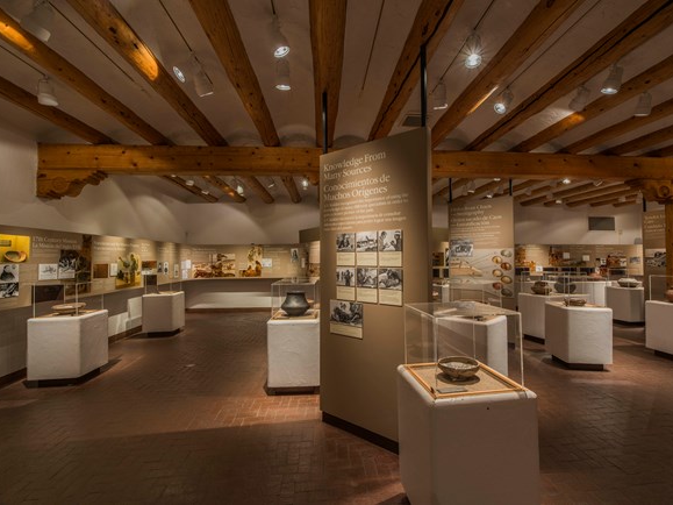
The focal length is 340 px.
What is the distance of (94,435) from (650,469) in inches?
180

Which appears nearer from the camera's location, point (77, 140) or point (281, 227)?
point (77, 140)

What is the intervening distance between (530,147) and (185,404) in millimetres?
6009

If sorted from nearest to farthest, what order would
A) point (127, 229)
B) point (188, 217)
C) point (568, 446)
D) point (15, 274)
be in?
point (568, 446)
point (15, 274)
point (127, 229)
point (188, 217)

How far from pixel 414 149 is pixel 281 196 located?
8.15 m

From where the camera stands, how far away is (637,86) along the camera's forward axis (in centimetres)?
340

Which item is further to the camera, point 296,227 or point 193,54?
point 296,227

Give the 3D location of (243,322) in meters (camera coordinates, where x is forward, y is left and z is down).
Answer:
(8.72, 2.31, 1.76)

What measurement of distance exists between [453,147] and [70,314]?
6287mm

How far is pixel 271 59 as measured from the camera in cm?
356

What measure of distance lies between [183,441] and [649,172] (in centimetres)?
792

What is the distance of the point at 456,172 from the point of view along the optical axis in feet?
18.3

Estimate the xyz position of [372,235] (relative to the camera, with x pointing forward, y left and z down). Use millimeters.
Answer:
(2975, -319, -147)

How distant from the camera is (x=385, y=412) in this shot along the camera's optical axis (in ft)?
9.39

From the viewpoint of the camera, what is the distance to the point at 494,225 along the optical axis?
6.19 m

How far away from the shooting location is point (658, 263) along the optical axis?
24.6 feet

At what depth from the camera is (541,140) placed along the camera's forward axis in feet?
16.4

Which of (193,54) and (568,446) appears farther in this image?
(193,54)

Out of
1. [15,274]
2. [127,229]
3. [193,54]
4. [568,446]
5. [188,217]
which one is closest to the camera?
[568,446]

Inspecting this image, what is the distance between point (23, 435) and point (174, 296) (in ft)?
14.1

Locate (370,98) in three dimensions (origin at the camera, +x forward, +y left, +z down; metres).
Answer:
(4.35, -0.44, -1.96)

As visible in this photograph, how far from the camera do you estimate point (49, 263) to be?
17.2 feet

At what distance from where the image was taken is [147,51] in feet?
10.4
